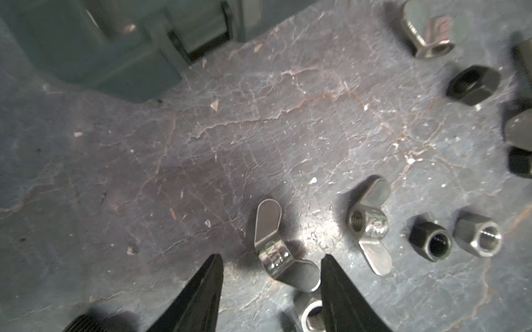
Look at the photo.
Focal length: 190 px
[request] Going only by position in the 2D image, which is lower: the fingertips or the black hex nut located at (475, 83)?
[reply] The fingertips.
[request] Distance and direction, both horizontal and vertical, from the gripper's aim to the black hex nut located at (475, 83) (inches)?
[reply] Right: 5.1 in, up: 3.0 in.
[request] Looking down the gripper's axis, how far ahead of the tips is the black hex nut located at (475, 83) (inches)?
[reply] Approximately 2.3 in.
